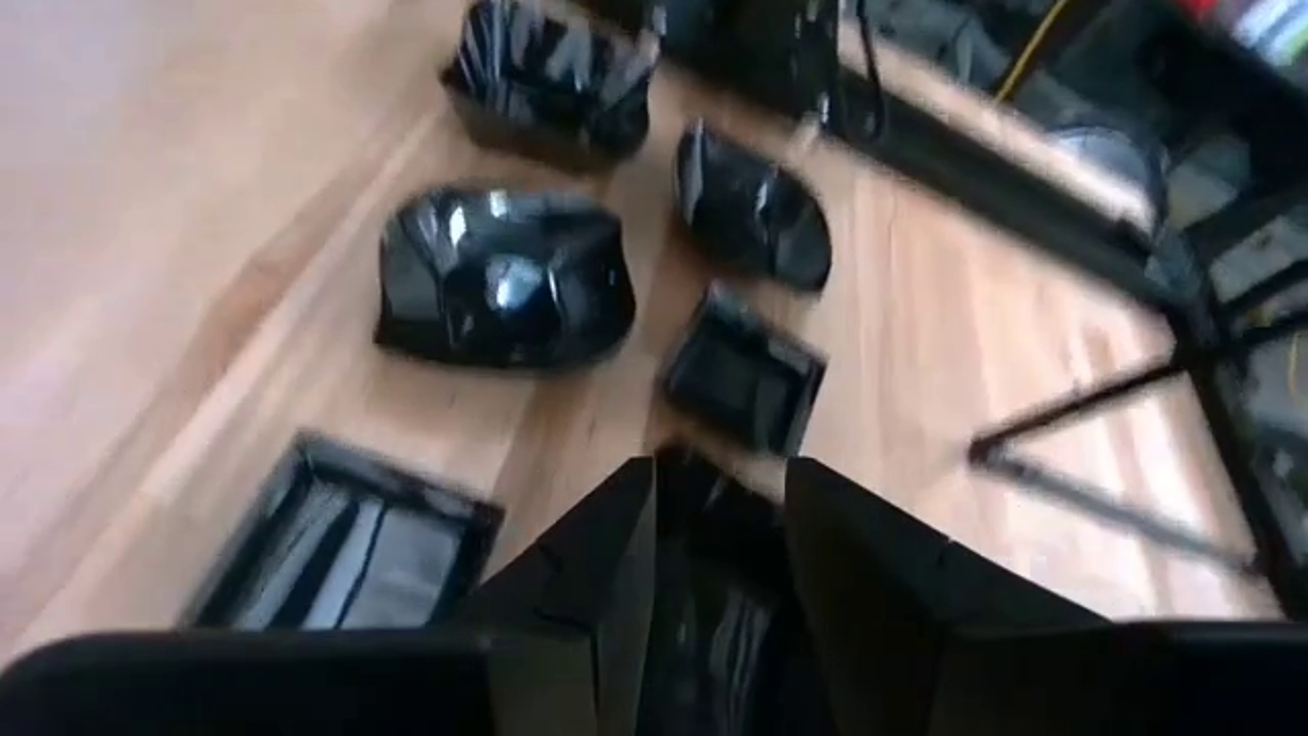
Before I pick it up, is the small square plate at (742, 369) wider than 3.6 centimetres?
yes
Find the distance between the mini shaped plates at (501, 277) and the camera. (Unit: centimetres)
approximately 22.7 centimetres
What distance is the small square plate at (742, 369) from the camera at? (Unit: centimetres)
approximately 26.8 centimetres
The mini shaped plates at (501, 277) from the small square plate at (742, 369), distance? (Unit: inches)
approximately 4.0 inches
